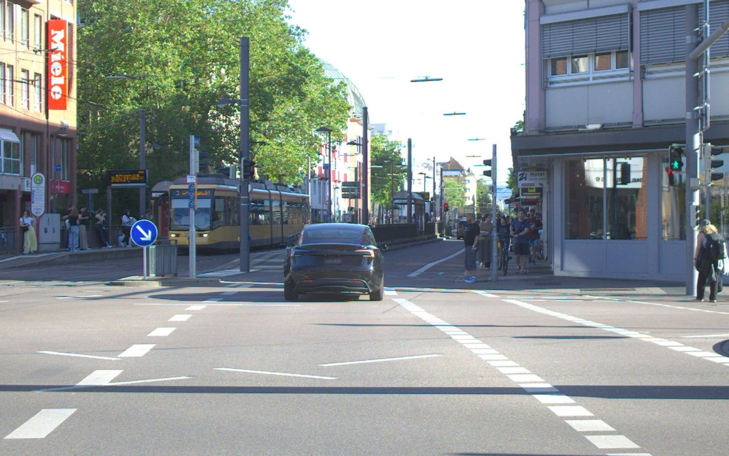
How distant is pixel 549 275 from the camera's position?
140 ft

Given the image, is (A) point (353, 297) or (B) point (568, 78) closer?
(A) point (353, 297)

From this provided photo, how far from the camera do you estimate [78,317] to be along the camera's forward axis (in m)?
23.7

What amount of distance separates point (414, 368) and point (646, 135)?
22572 mm

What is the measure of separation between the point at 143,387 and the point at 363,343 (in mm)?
5256

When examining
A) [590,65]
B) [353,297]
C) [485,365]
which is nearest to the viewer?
[485,365]

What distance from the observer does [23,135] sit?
78.4 meters

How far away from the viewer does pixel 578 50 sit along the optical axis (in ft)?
125

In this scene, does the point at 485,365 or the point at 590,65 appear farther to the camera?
the point at 590,65

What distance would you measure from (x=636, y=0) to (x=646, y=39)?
3.45 feet

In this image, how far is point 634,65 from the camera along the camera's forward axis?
42.5 meters

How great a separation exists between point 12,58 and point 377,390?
67.1 m

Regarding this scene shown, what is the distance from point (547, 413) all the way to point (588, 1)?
2821cm

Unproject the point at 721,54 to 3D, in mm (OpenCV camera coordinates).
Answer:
(7288, -3514, 30286)

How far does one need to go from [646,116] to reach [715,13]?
3.13m

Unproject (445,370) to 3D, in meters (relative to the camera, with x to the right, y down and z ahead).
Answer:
(0.78, 1.35, 14.20)

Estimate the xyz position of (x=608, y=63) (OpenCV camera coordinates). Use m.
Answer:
(6.21, -4.15, 37.75)

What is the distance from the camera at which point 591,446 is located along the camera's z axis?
30.5ft

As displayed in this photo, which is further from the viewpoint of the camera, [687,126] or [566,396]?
[687,126]

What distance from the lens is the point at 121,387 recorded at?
12949 mm

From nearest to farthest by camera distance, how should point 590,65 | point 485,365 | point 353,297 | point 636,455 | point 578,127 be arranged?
point 636,455
point 485,365
point 353,297
point 578,127
point 590,65

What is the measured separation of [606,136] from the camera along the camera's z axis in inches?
1468

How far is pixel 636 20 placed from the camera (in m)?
36.7
